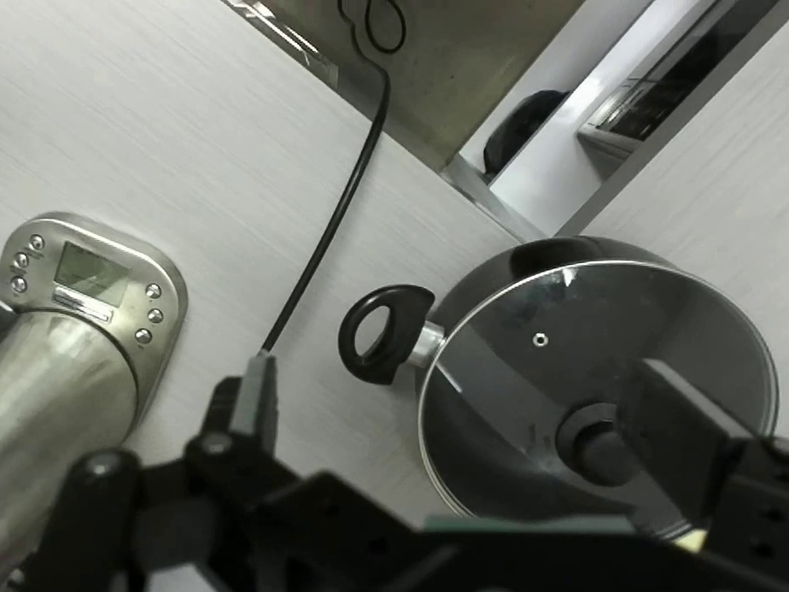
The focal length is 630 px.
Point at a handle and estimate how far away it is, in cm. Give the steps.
Position in the image: (407, 300)
Edges: (357, 376), (402, 285)
Size in the image = sqrt((402 - 357)**2 + (376 - 285)**2) = 102 px
Actual size ~ 7.7 cm
Distance = focal length * actual size / size in the image = 630 * 7.7 / 102 = 47.6 cm
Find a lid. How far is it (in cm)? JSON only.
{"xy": [528, 458], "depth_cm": 58.1}
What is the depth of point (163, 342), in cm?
58.1
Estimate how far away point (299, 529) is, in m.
0.09
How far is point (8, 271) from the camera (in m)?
0.57
